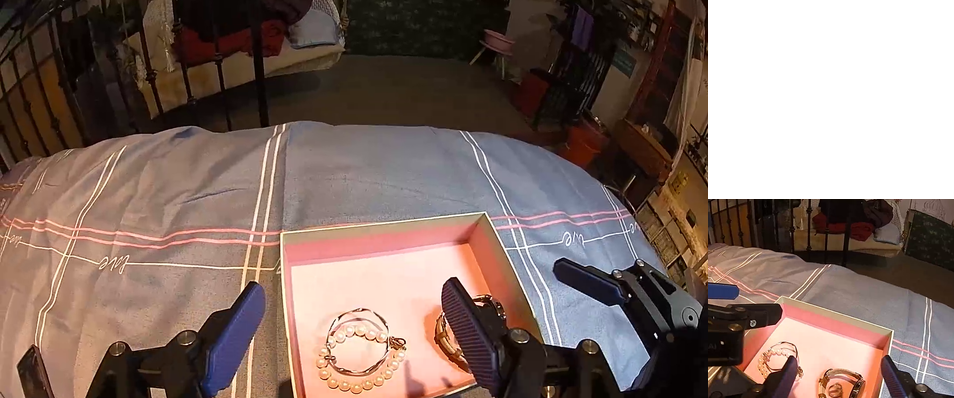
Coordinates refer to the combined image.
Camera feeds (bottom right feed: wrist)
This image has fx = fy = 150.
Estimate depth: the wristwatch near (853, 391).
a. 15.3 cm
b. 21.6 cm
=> a.
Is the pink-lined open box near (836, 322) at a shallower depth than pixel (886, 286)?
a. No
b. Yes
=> b.
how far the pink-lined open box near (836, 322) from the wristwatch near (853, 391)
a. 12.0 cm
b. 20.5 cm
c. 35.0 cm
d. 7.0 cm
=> a.
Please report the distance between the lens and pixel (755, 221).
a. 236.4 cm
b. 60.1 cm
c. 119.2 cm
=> c.
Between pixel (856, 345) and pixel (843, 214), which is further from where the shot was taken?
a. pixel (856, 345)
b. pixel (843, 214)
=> b.
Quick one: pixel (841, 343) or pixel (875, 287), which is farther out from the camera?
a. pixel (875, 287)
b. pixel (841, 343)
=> a.
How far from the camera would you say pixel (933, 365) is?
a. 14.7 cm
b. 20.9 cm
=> b.
